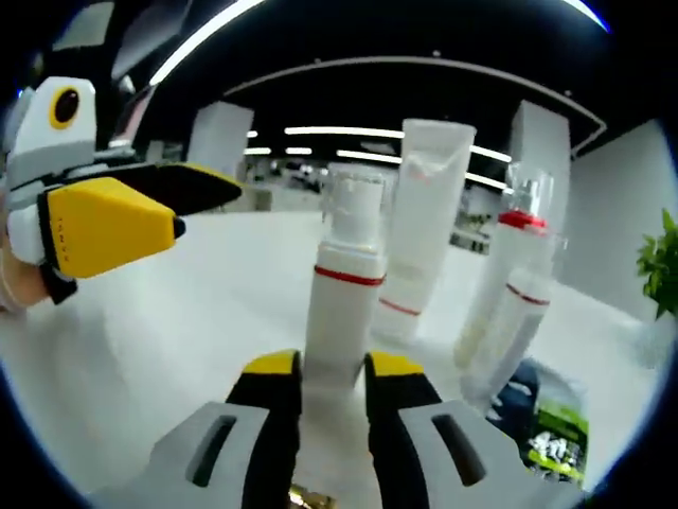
At what distance from the camera does pixel (421, 408) appear, in meters?
Estimated at 0.059m.

Where along the depth axis is pixel (340, 286), counting from the camera, in meters?
0.094m.

Camera distance of pixel (404, 433), in meters?
0.049m or so.

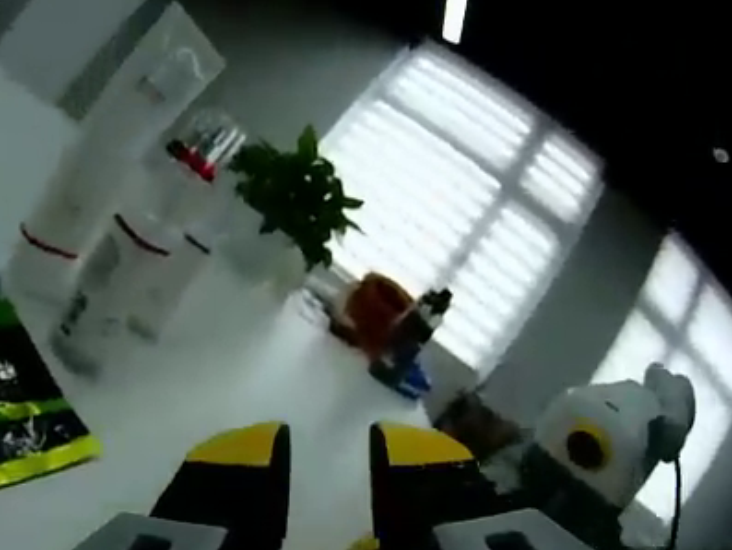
At what distance from the camera does pixel (458, 220) appear, in meters?
Estimated at 2.398m.

Where along the depth axis is pixel (653, 263), counting from the camera, in meters?
2.249m.

Camera distance of pixel (196, 45), in meters?
0.181m or so.

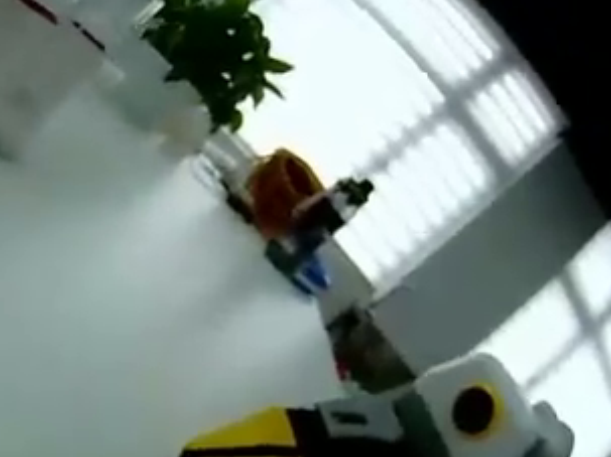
At what distance from the camera does pixel (49, 35) appear, in meters?
Estimated at 0.127m.

Where along the depth axis is pixel (374, 228), counting from the camera, in meters?
2.376m.

Camera distance of pixel (476, 147), in meters?
2.401m or so.

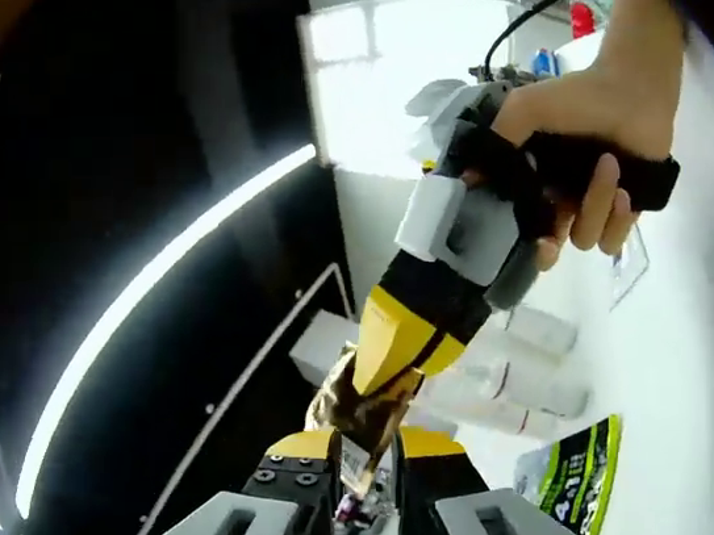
At what distance from the camera does pixel (236, 448) appear, in meters?
Estimated at 2.579m.

Where along the depth axis is pixel (322, 308), counting from the camera, in meters?
3.623m.

Camera distance of pixel (378, 205), in meters?
2.827m or so.

